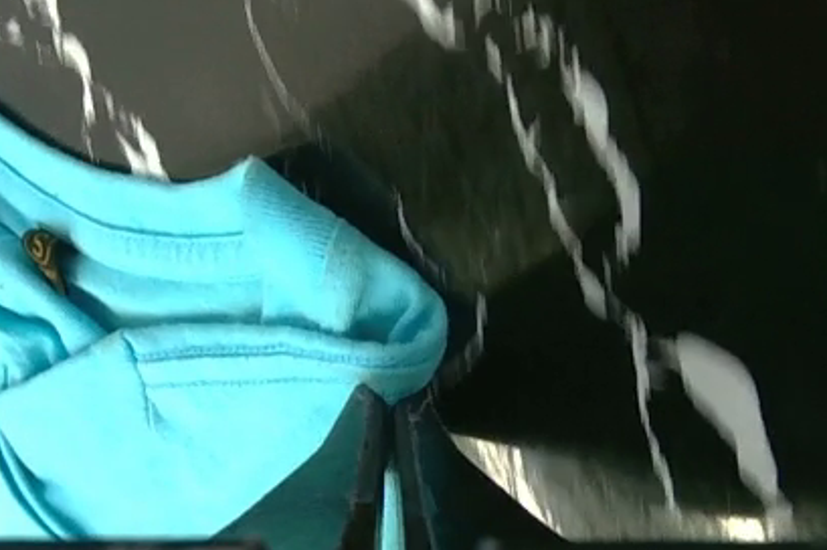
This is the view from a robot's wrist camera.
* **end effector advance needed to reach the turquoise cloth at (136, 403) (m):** 0.023
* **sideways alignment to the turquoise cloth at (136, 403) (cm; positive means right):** -6.1
